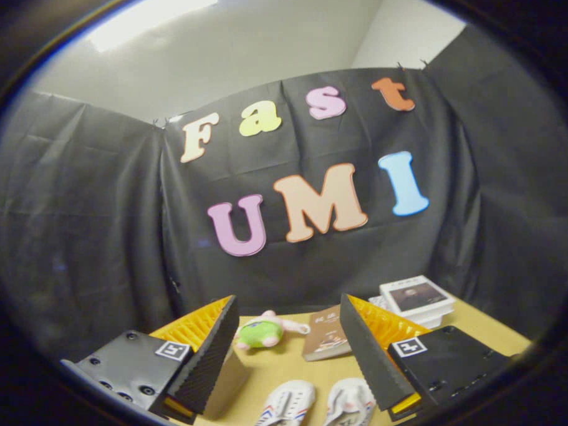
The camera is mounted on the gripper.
> Give me the direct distance from pixel (252, 136) to pixel (152, 228).
(A) 821 mm
(B) 195 mm
(C) 315 mm
(D) 508 mm
(A)
> How far is the wooden table at (288, 367) from me, looking through this camera?
(A) 384 mm
(B) 231 mm
(A)
> Which has the lower depth value, pixel (152, 228) or the small green plush at (261, 330)?
(A) pixel (152, 228)
(B) the small green plush at (261, 330)
(B)
> How far is the wooden table at (288, 367) from the brown book at (328, 341)?
(A) 136 mm
(B) 95 mm
(A)
